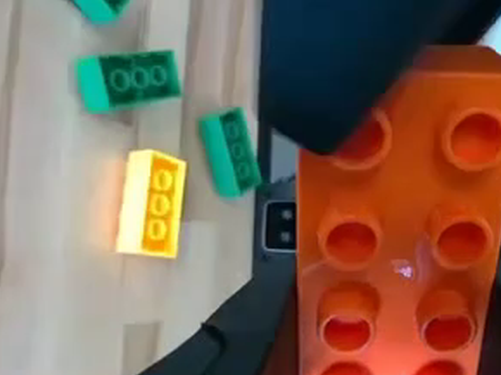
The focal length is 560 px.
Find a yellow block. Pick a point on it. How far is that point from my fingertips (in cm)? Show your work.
Where the fingertips would meet: pixel (385, 286), depth ≈ 11.0 cm
Yellow block: pixel (151, 189), depth ≈ 35.5 cm
Forward = object depth - fingertip depth = 35.5 - 11.0 = 24.5 cm
Right of the fingertips ≈ -12.6 cm
Down from the fingertips ≈ -1.9 cm
Straight-line distance = √(forward² + right² + down²) = √(24.5² + (-12.6)² + (-1.9)²) = 27.6 cm
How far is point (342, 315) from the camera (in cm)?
8.8
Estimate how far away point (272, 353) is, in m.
0.069
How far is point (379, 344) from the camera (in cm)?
9.4
